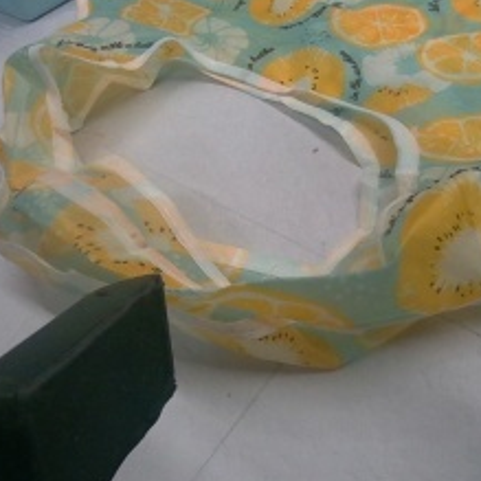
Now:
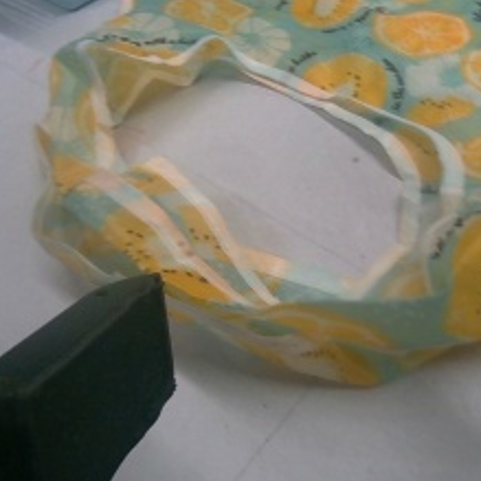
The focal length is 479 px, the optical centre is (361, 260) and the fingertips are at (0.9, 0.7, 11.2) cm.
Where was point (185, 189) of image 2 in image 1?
[140, 185]
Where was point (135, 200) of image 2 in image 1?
[86, 195]
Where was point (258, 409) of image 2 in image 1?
[221, 399]
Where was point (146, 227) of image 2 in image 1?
[96, 220]
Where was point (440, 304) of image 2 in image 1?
[390, 276]
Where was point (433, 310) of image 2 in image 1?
[384, 283]
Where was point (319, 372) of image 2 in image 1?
[280, 357]
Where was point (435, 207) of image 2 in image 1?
[392, 189]
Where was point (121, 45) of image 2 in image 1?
[76, 49]
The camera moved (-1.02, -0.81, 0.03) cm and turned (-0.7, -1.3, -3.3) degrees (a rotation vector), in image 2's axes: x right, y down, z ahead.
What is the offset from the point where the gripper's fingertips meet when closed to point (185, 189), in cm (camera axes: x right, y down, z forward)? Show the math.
In image 1: (140, 185)
Lens distortion: small
Without the rotation = (140, 185) rotated by (0.7, 1.3, 3.3) degrees = (157, 168)
Disparity in x = 157 − 185 = -28 px
Pixels from centre = 157 − 361 = -204 px
Depth = (focal length × move right − pixels from centre × move ahead) ÷ disparity = (479 × (-1.02) − (-204) × 0.03) ÷ (-28) = (-488.58 − (-6.12)) ÷ (-28) = -482.46 ÷ (-28) = 17.2 cm
Right of the camera = (x − centre x) × depth ÷ focal length = (185 − 361) × 17.2 ÷ 479 = -6.3 cm
Down from the camera = (y − centre y) × depth ÷ focal length = (189 − 260) × 17.2 ÷ 479 = -2.5 cm
Offset = (right, down, depth) − fingertips = (-6.3, -2.5, 17.2) − (0.9, 0.7, 11.2) = (-7.2, -3.2, 6.0) cm
Between the fingers? no
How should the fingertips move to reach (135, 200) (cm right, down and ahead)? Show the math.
In image 1: (86, 195)
Lens distortion: small
Without the rotation = (86, 195) rotated by (0.7, 1.3, 3.3) degrees = (104, 175)
Disparity in x = 104 − 135 = -31 px
Pixels from centre = 104 − 361 = -257 px
Depth = (focal length × move right − pixels from centre × move ahead) ÷ disparity = (479 × (-1.02) − (-257) × 0.03) ÷ (-31) = (-488.58 − (-7.71)) ÷ (-31) = -480.87 ÷ (-31) = 15.5 cm
Right of the camera = (x − centre x) × depth ÷ focal length = (135 − 361) × 15.5 ÷ 479 = -7.3 cm
Down from the camera = (y − centre y) × depth ÷ focal length = (200 − 260) × 15.5 ÷ 479 = -1.9 cm
Offset = (right, down, depth) − fingertips = (-7.3, -1.9, 15.5) − (0.9, 0.7, 11.2) = (-8.2, -2.6, 4.3) cm
Between the fingers? no
